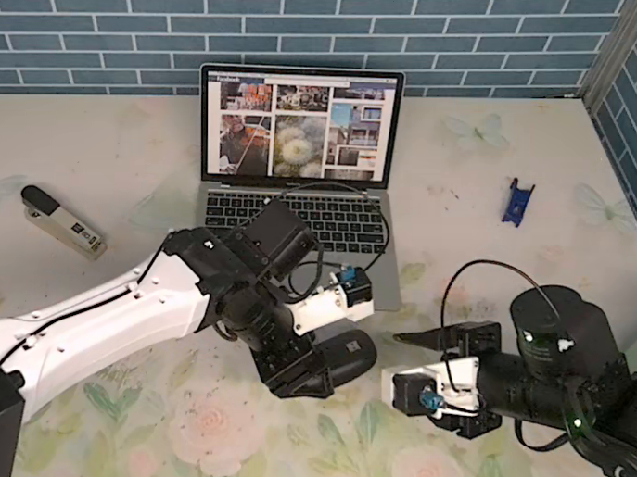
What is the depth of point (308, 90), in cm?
101.4
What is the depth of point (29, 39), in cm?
115.8
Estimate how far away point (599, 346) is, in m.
0.538
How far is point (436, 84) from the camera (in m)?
1.246
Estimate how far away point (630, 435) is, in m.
0.504
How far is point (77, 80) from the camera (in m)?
1.241
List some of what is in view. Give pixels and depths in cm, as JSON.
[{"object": "blue plastic clip", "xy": [519, 196], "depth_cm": 108.3}, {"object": "grey black handheld remote", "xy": [40, 207], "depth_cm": 102.6}, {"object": "silver open laptop", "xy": [328, 134], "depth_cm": 104.8}]
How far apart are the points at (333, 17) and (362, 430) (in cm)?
63.8
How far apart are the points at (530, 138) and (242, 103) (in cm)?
54.3
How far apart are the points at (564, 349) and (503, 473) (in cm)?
37.7
